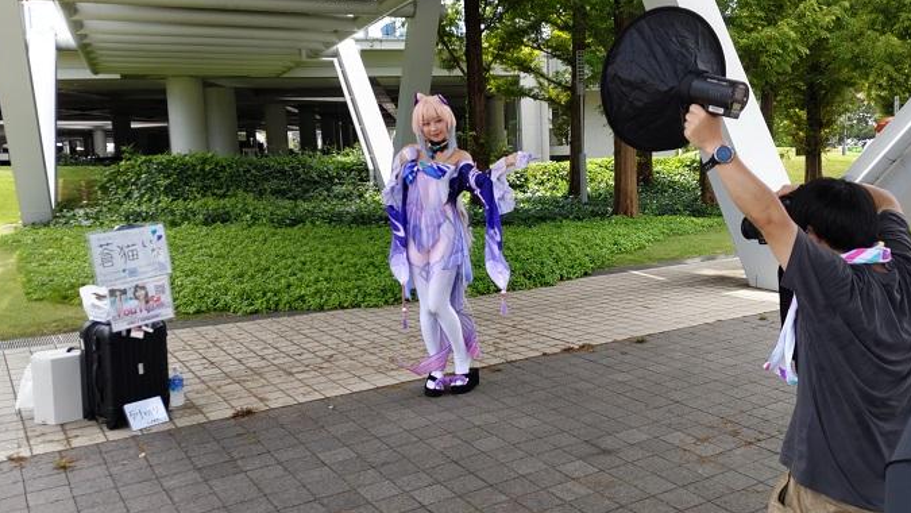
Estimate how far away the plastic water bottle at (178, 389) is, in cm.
582.0
